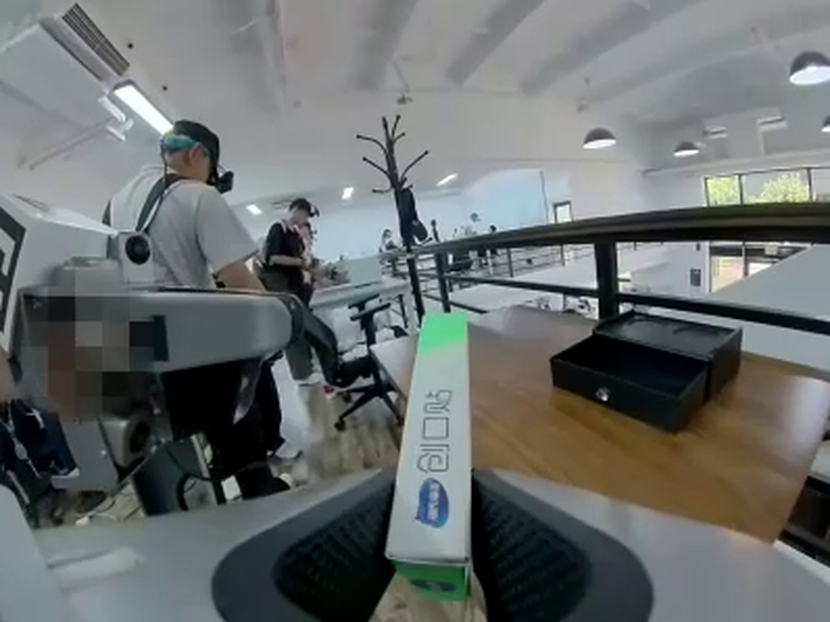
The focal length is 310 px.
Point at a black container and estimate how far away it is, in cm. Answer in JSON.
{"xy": [612, 383], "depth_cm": 43.1}
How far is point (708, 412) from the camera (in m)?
0.375
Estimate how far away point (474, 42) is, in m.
3.251
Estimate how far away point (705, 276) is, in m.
4.935
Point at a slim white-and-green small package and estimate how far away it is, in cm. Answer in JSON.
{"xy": [428, 545], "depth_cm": 7.8}
